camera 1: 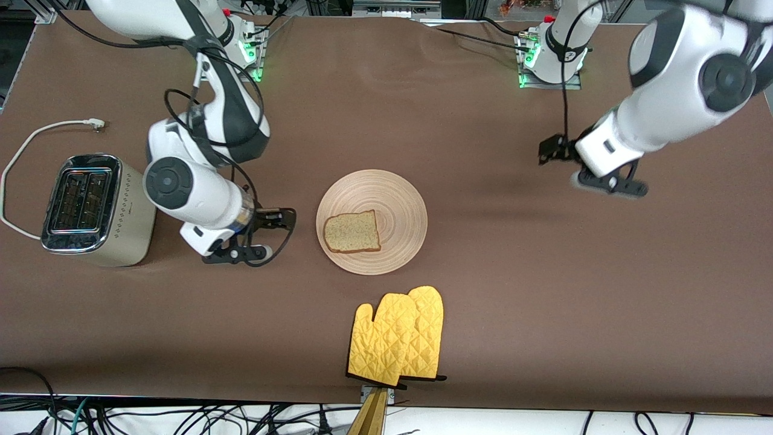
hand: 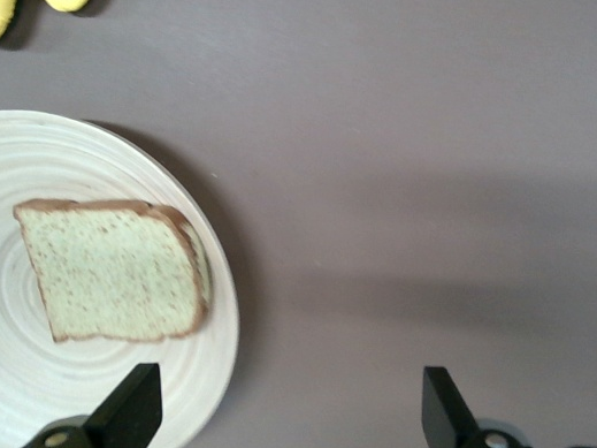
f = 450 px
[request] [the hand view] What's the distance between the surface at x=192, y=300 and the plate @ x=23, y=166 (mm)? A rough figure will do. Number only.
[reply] 159
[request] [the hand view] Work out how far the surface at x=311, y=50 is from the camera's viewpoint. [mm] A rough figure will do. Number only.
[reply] 311
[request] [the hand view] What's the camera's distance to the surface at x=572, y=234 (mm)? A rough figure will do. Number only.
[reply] 314
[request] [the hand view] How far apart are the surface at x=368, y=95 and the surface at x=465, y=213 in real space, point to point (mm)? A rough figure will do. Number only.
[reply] 112
